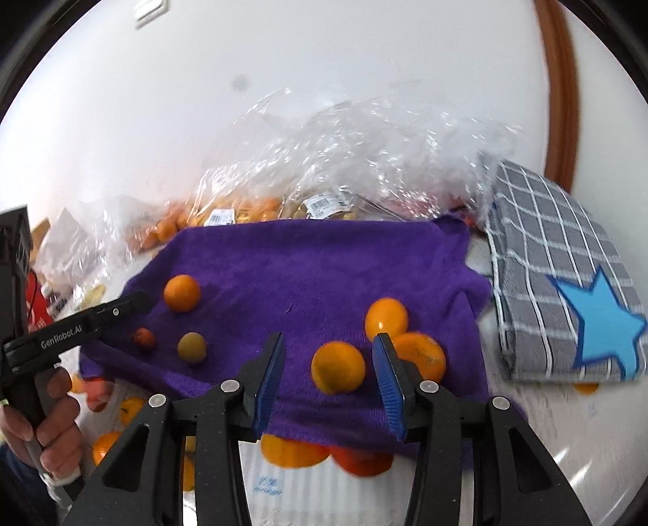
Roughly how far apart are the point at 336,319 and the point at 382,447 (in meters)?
0.111

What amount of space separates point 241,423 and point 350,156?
1.086 feet

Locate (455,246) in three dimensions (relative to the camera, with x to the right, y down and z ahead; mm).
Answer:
(132, -31, 236)

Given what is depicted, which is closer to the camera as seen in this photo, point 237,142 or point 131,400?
point 131,400

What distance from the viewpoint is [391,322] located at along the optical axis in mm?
164

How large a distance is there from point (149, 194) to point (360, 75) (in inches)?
19.15

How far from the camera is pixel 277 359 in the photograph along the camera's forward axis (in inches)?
3.78

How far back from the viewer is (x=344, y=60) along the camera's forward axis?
29.0cm

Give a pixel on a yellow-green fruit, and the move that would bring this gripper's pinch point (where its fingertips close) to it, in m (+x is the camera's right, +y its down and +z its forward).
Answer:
(191, 347), offset (-0.107, 0.019, 0.039)

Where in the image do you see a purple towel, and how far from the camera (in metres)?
(308,267), 0.261 metres

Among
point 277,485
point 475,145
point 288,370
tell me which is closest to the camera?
point 277,485

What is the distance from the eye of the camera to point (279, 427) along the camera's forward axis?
0.123m

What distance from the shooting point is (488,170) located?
8.39 inches

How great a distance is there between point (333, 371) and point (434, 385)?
0.072 metres

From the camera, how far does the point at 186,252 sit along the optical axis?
0.289 metres

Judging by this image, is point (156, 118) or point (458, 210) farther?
point (156, 118)

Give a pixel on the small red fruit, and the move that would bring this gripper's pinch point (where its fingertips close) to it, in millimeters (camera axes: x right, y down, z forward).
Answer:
[144,338], offset (-168, 21, 48)

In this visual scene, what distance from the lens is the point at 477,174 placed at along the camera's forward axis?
0.223 metres

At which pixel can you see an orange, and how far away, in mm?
(338, 367), 140 mm

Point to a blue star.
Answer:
(570, 297)

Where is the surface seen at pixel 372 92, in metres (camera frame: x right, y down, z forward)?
(0.072, -0.298, 0.322)

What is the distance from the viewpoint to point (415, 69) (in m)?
0.288
